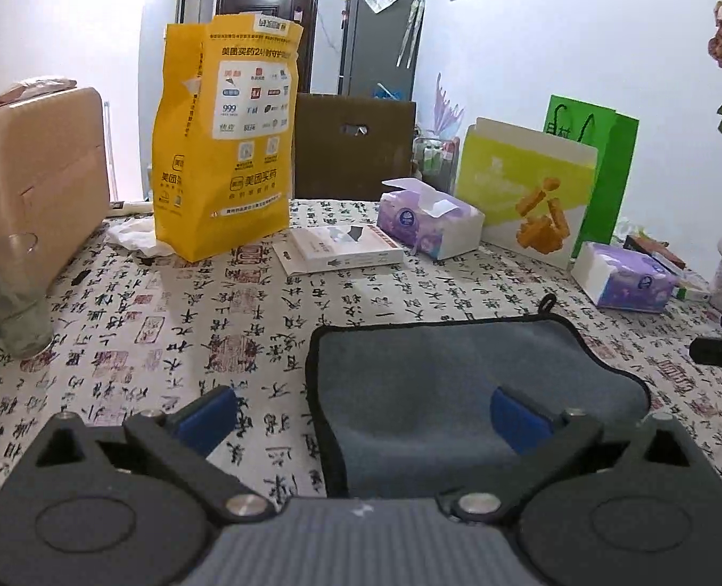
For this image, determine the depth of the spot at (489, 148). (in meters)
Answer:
Approximately 0.562 meters.
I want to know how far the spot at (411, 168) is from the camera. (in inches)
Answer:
Approximately 49.4 inches.
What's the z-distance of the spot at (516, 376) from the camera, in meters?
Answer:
Approximately 0.334 meters.
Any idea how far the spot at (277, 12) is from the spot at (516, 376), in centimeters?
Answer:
Approximately 489.9 centimeters.
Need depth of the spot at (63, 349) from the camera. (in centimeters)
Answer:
Approximately 31.1 centimeters.
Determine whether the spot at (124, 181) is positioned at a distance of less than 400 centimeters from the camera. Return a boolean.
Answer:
True
